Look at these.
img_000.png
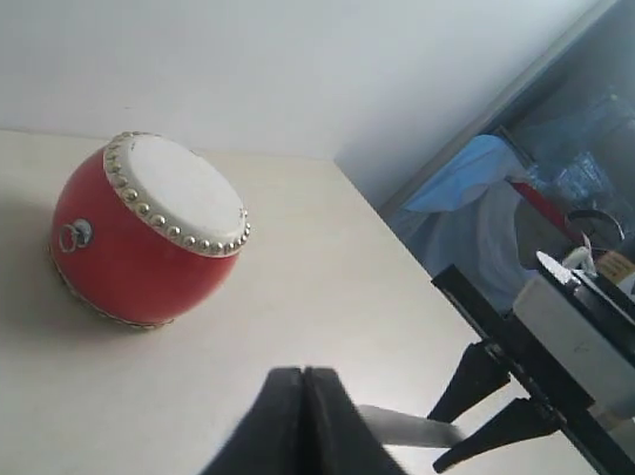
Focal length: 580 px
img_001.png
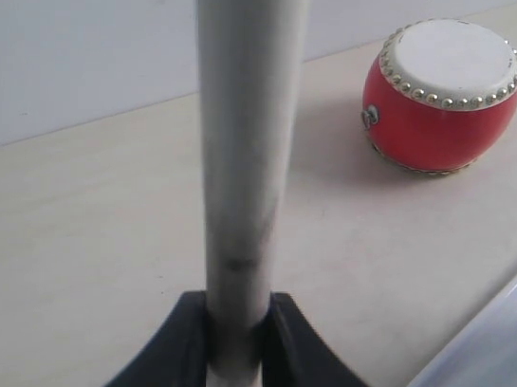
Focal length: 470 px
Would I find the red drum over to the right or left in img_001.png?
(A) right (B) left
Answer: (A)
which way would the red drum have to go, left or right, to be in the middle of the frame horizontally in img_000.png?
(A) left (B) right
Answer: (B)
